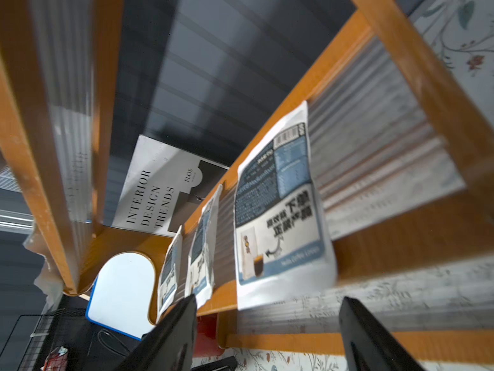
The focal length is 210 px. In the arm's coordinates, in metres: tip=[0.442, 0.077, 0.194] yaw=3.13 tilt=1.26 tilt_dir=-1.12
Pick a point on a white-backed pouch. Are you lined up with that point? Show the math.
White-backed pouch: at (283, 249)
Going straight down, the gripper lands at: (441, 321)
Offset right in the picture ~ -0.016 m
Offset up in the picture ~ 0.033 m
Picture right, in the arm's axes = (cos(yaw), sin(yaw)) = (cos(3.13), sin(3.13)) = (-1.000, 0.012)
Picture up, in the arm's axes = (-sin(yaw), cos(yaw)) = (-0.012, -1.000)
Move = offset right * picture right + offset up * picture up = -0.016 * (-1.000, 0.012) + 0.033 * (-0.012, -1.000) = (0.016, -0.033) m
Goal = tip + move = (0.442, 0.077) + (0.016, -0.033) = (0.458, 0.044) m
Distance to move = sqrt(0.016**2 + (-0.033)**2) = 0.037 m
Lined up (within 0.02 m)? 0.037 >= 0.02, so no
